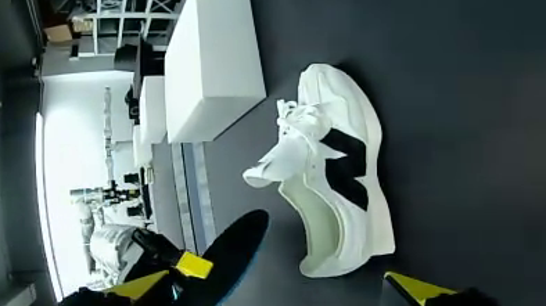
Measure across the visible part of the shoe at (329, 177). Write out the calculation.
Physical span ≈ 23.8 cm
Edges: (283, 102), (376, 254)
Span in the image = √((376 − 283)² + (254 − 102)²) = 178 px
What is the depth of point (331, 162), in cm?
34.1
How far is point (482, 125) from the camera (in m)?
0.24
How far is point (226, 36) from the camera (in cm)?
56.5
